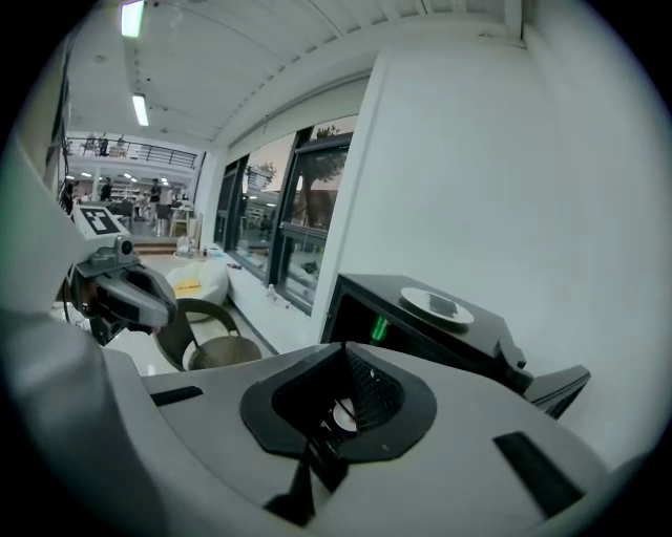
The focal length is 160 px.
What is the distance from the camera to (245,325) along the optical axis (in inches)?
58.44

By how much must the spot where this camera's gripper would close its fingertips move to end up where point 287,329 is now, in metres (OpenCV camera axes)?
(-0.429, 0.421, 1.020)

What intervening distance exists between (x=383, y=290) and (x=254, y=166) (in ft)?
8.742

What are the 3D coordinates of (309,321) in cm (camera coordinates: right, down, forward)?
(-29.3, 44.9, 127.2)

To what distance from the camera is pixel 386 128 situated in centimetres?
63.1

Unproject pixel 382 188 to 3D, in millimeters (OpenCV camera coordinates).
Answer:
(176, -366, 675)

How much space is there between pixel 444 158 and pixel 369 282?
24.33 inches

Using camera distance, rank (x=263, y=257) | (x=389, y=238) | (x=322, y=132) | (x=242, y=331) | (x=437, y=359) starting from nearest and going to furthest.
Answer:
(x=437, y=359)
(x=389, y=238)
(x=322, y=132)
(x=242, y=331)
(x=263, y=257)

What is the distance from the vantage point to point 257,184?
1909 mm

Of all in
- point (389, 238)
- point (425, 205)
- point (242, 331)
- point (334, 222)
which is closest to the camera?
point (425, 205)

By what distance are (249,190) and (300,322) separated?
7.053ft

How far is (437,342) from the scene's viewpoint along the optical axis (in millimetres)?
205

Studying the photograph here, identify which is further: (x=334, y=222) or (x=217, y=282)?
(x=217, y=282)

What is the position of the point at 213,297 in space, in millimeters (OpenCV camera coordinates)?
(-1372, 310, 1380)

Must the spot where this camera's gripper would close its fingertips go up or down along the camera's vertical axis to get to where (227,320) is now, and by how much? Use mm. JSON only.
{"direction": "down", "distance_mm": 283}

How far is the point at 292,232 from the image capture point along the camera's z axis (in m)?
1.425

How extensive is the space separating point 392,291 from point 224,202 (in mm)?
3701

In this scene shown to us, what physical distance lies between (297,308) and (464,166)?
4.945 feet

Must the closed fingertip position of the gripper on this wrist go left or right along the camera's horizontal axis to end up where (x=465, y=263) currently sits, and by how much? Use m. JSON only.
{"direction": "right", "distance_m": 0.447}

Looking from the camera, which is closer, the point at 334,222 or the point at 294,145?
the point at 334,222

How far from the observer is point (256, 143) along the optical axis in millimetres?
1797

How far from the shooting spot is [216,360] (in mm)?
649

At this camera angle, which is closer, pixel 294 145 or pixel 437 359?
pixel 437 359

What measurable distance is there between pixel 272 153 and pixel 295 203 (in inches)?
37.75

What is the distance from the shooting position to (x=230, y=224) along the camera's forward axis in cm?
244.7

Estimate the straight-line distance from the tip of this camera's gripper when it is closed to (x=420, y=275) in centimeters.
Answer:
58.4

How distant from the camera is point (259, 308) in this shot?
133.2 centimetres
